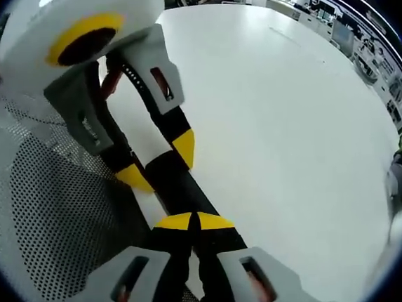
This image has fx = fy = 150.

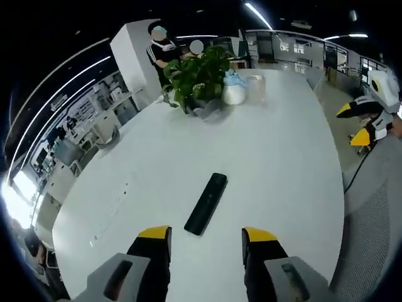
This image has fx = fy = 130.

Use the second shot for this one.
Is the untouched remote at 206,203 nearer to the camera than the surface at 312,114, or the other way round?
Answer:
Depth-wise, of the surface at 312,114 and the untouched remote at 206,203, the nearer is the untouched remote at 206,203.
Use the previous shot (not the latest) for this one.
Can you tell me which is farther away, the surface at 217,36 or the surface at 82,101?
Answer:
From the camera's viewpoint, the farther of the surface at 217,36 and the surface at 82,101 is the surface at 217,36.
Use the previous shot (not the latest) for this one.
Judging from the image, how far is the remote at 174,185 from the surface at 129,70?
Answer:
As the crow flies, the remote at 174,185 to the surface at 129,70 is 11.4 centimetres.
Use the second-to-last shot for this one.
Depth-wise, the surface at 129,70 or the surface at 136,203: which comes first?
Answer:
In the comparison between the surface at 129,70 and the surface at 136,203, the closer to the camera is the surface at 129,70.
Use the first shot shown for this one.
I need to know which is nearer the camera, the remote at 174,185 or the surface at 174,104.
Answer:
Comparing how far the remote at 174,185 and the surface at 174,104 are from the camera, the nearer is the surface at 174,104.
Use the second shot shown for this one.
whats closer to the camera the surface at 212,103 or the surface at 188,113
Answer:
In the depth comparison of the surface at 212,103 and the surface at 188,113, the closer one is the surface at 212,103.
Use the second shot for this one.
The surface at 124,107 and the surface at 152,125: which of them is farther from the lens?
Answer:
Between the surface at 124,107 and the surface at 152,125, the greater distance from the camera belongs to the surface at 124,107.
